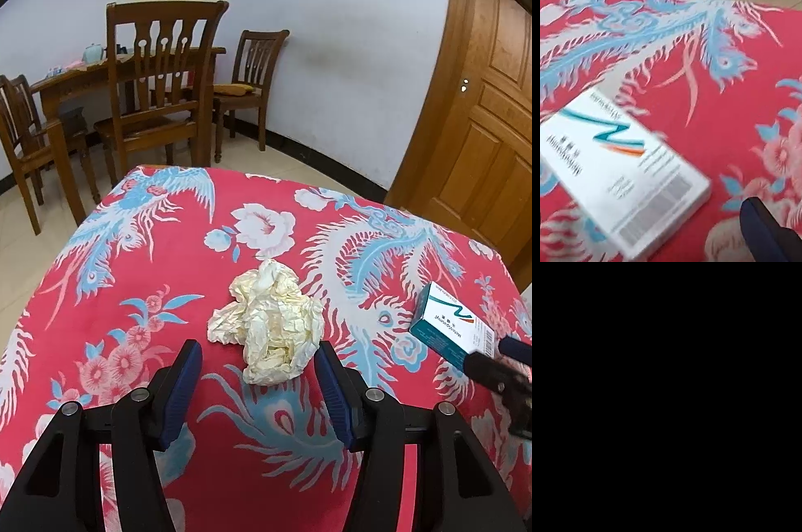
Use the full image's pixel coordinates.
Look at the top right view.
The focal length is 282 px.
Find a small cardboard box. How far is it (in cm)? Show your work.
Position in the image: (622, 172)
Endpoints: (579, 206), (654, 132)
Span in pixels = sqrt((654 - 579)^2 + (206 - 132)^2) = 105 px
Actual span: about 5.0 cm
Distance from the camera = focal length * actual span / span in pixels = 282 * 5.0 / 105 = 13.4 cm
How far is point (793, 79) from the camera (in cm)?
16.9
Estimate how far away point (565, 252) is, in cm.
12.8
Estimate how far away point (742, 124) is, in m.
0.155
